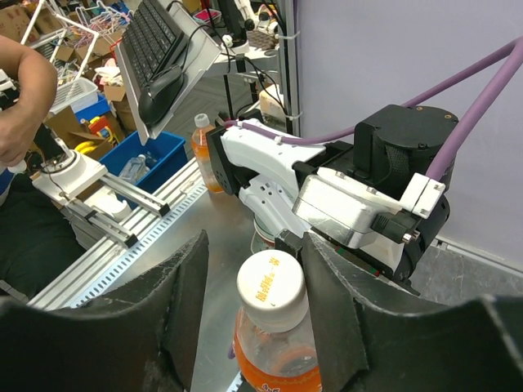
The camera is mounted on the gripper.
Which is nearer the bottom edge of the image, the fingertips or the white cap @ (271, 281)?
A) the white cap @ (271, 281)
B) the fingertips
A
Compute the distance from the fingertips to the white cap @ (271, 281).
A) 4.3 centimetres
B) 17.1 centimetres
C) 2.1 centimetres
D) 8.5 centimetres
C
